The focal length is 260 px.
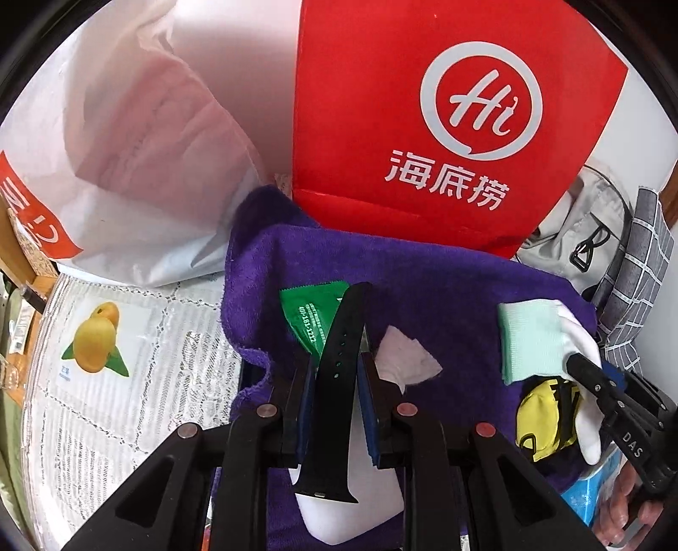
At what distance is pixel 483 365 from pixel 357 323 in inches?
5.10

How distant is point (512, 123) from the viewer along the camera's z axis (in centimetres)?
11.0

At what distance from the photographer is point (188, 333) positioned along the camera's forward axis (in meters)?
0.169

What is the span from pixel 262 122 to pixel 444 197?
0.178 meters

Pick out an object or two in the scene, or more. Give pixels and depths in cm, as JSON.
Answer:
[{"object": "red bag", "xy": [424, 127], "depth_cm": 12.9}, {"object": "black strap", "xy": [337, 373], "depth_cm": 11.5}]

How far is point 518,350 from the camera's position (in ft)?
0.578

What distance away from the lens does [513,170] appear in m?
0.140

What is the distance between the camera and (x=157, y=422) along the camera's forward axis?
133 mm

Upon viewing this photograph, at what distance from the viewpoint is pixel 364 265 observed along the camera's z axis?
0.644ft

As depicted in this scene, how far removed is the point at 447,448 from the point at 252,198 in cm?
18.8

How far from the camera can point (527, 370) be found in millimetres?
164

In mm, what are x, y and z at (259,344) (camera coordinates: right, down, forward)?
(-43, 29, 142)

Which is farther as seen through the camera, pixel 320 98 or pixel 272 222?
pixel 272 222

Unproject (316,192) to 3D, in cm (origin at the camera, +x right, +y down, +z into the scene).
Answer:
(-1.4, -7.8, 18.8)

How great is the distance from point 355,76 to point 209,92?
8.8 centimetres

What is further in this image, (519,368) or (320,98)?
(519,368)

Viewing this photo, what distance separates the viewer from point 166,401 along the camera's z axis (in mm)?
143

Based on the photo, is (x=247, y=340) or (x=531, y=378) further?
(x=531, y=378)
